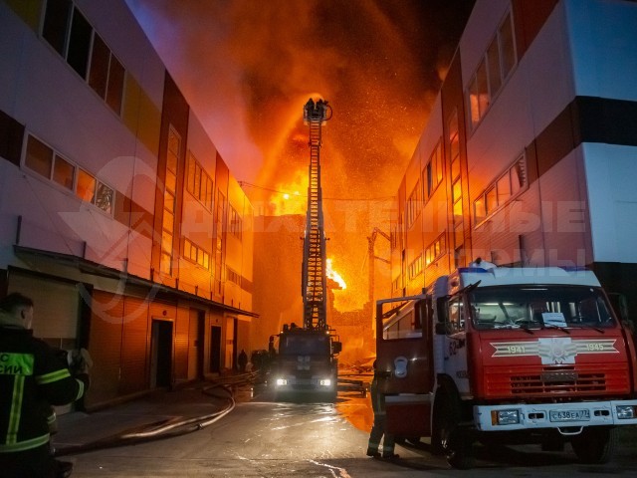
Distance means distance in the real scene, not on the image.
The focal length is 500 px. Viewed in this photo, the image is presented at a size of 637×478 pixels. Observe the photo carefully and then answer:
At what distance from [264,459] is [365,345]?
32935 millimetres

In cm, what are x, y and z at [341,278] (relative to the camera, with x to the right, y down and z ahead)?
(248, 417, 5269)

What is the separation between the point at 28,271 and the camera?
31.9ft

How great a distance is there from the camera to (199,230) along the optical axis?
21.7m

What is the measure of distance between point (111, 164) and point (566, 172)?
36.8ft

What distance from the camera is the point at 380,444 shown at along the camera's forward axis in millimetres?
8352

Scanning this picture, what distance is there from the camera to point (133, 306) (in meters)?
14.9

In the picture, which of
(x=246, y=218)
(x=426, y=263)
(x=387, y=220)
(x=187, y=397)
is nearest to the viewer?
(x=187, y=397)

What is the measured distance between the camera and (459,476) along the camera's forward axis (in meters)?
5.71

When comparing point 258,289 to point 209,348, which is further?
point 258,289

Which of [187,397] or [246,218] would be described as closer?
[187,397]

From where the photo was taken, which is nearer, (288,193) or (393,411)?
(393,411)

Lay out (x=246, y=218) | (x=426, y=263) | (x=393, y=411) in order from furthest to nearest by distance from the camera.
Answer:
(x=246, y=218), (x=426, y=263), (x=393, y=411)

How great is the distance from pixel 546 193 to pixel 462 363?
6436mm

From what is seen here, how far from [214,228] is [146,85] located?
9504 millimetres

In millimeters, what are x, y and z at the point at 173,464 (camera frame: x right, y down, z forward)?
(-1951, 3037, 6699)

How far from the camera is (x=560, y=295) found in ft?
21.4

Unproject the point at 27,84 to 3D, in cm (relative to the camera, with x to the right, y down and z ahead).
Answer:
(-571, -303, 975)

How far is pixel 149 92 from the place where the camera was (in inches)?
640

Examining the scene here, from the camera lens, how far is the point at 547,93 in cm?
1112

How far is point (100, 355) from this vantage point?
1274 centimetres

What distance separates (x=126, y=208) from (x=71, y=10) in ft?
17.5

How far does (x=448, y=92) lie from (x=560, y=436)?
1590cm
